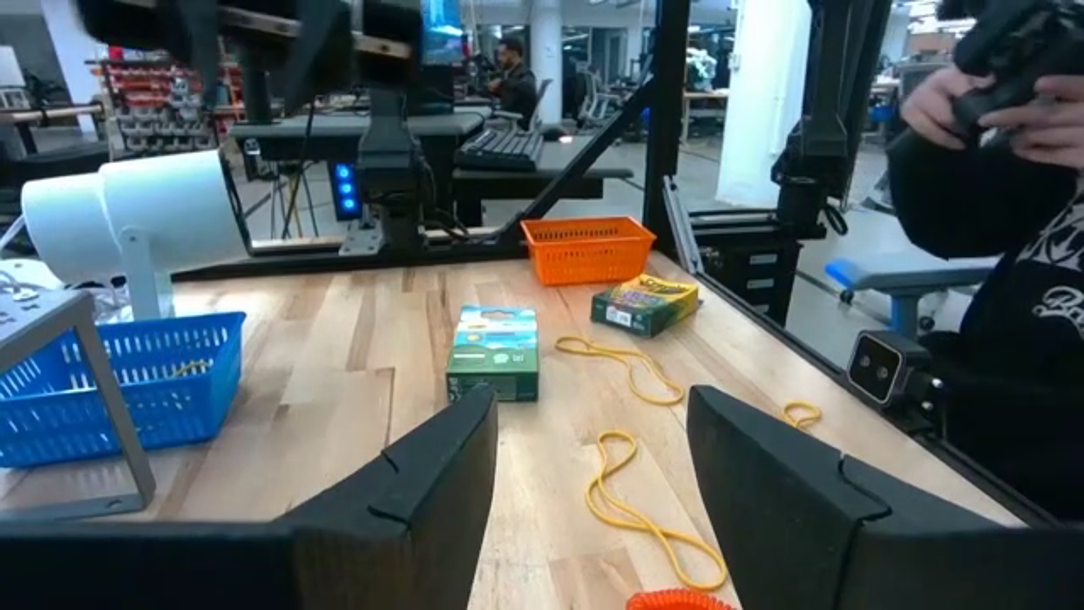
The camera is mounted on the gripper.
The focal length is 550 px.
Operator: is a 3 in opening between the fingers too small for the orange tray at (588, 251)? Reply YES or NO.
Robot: YES
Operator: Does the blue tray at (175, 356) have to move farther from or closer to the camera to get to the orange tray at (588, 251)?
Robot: farther
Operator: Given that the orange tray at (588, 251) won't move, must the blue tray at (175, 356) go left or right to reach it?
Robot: right
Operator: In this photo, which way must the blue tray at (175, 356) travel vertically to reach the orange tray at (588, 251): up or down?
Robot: up
